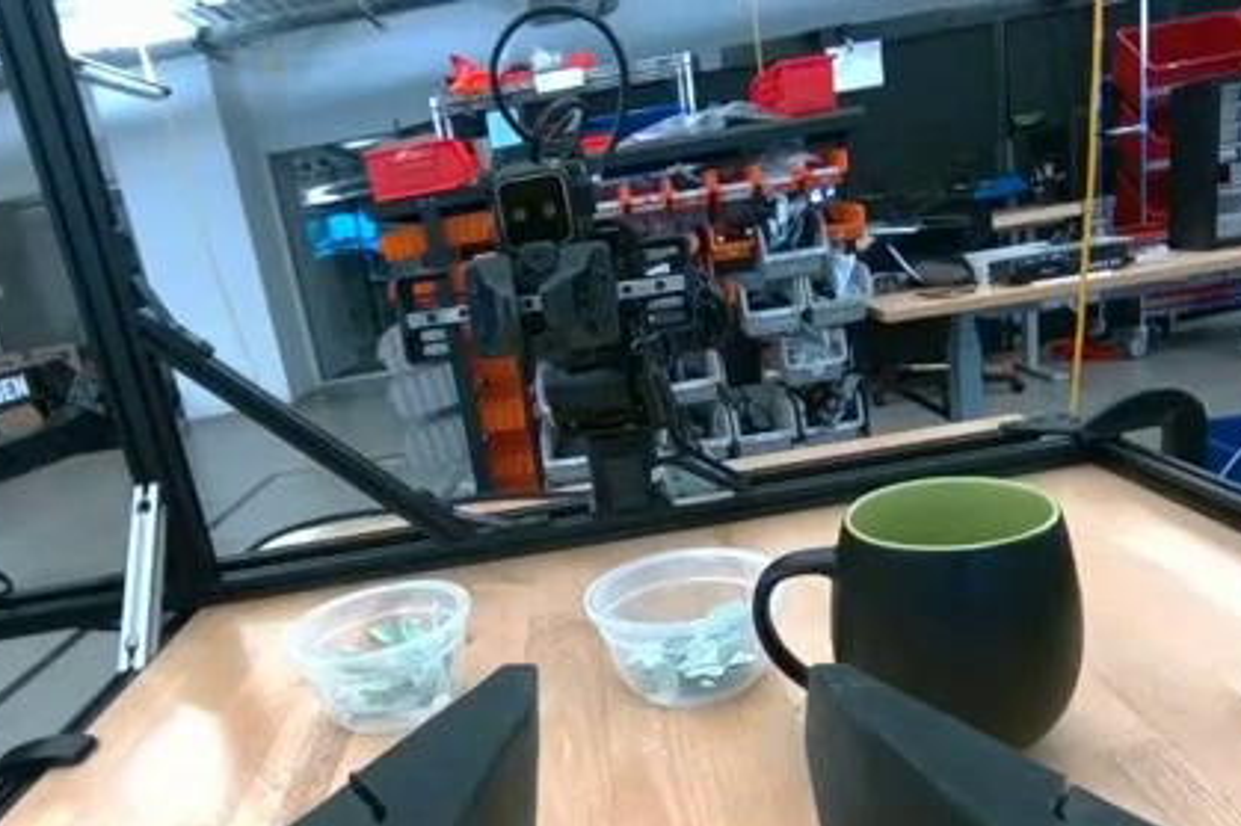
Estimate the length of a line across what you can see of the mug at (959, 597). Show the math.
Physical size ≈ 11.2 cm
Opposite edges: (803, 551), (1081, 634)
Size in the image = √((1081 - 803)² + (634 - 551)²) = 290 px
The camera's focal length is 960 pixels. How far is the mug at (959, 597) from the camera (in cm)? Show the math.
Distance from the camera = focal length × physical size / size in the image = 960 × 11.2 / 290 = 37.1 cm
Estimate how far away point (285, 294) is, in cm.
526.6
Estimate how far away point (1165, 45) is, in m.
3.839
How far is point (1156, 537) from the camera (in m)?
0.588
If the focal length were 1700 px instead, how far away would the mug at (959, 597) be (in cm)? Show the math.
Distance from the camera = focal length × physical size / size in the image = 1700 × 11.2 / 290 = 65.7 cm
